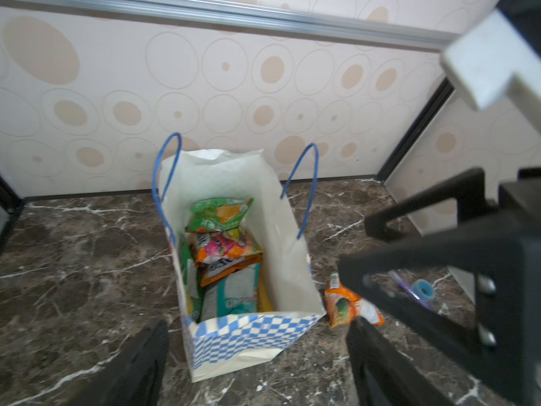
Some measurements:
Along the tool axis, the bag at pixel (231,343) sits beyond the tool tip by 0.108 meters.
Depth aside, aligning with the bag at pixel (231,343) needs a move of 0.031 meters left and 0.175 meters down.
